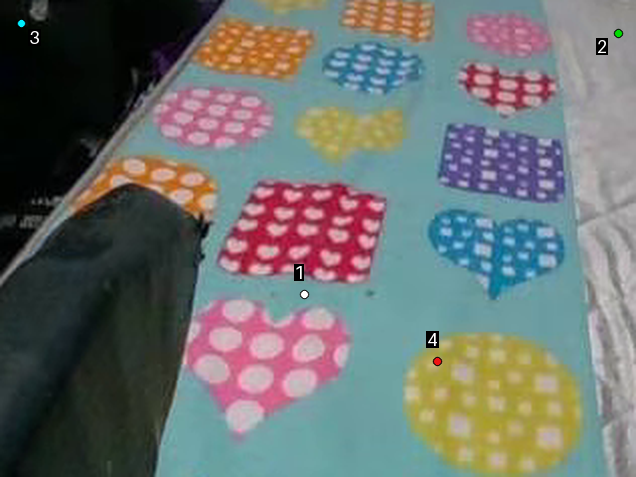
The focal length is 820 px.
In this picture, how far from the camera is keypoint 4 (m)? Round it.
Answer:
Approximately 0.62 metres.
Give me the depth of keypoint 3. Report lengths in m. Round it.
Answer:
Looks like 1.17 metres.
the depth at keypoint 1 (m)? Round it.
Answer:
About 0.67 metres from the camera.
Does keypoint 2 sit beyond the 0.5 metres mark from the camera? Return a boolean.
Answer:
true
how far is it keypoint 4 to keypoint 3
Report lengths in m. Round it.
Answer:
Looks like 0.84 metres.
